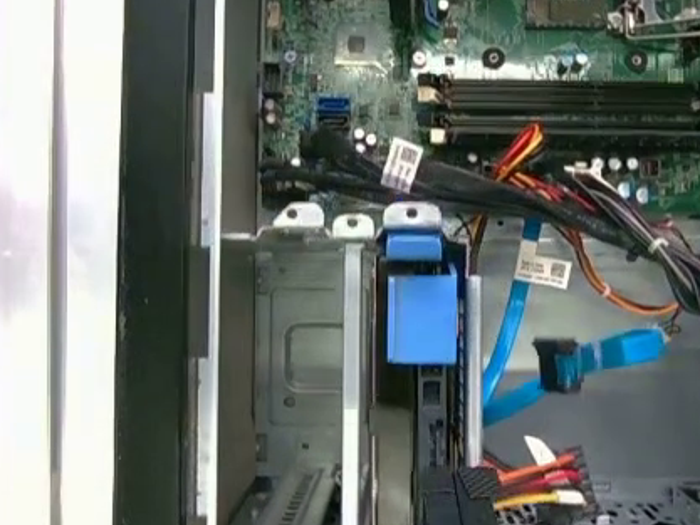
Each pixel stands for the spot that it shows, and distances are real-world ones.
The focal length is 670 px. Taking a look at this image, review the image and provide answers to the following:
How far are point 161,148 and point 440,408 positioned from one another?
11.2cm

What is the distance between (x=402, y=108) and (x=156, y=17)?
0.172 metres

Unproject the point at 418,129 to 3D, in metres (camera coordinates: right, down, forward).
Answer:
(0.036, -0.068, 0.340)

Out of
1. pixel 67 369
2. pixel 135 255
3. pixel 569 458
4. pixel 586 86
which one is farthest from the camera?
pixel 67 369

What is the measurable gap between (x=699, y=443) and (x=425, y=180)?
217mm

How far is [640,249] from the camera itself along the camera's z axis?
276mm

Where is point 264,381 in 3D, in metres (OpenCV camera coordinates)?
(-0.044, 0.063, 0.359)

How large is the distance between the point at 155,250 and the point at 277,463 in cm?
20.1

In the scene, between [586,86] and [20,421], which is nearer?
[586,86]

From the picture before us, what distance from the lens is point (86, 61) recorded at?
37.5 cm

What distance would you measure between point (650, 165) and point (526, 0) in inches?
4.22

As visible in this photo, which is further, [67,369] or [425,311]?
[67,369]

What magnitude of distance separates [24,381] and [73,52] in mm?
181

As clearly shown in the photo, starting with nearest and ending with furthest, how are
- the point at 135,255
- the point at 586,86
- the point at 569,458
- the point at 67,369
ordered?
the point at 135,255 < the point at 569,458 < the point at 586,86 < the point at 67,369

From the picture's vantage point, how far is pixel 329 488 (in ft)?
1.038

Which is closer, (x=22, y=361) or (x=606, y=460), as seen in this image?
(x=606, y=460)

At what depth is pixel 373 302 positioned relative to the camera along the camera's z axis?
0.688 feet

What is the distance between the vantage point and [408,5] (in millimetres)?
287

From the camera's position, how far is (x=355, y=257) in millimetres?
205

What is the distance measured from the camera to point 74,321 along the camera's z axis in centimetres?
37.5

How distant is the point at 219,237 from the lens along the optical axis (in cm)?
19.6

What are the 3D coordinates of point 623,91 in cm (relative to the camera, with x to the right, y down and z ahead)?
(14.0, -8.8, 32.6)

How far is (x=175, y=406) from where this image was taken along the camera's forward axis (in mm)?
190
